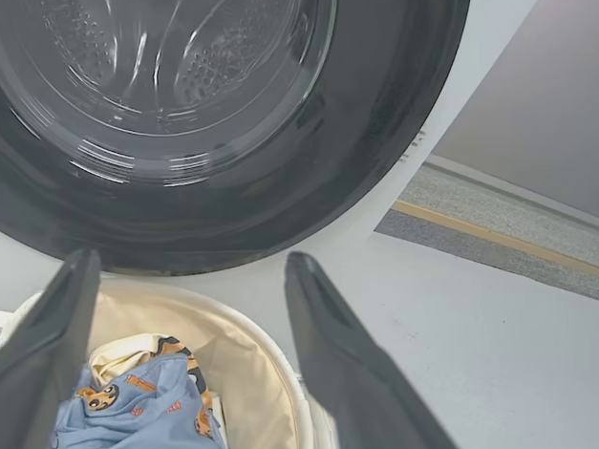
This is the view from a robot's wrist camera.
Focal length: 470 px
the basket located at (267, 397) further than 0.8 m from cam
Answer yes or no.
No
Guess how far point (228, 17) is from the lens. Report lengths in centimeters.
39.8 cm
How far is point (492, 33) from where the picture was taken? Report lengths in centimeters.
43.0 cm
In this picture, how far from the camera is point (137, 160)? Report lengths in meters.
0.461 m
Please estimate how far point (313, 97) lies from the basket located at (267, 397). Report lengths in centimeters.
31.6 cm
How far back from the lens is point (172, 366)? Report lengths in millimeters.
427 mm
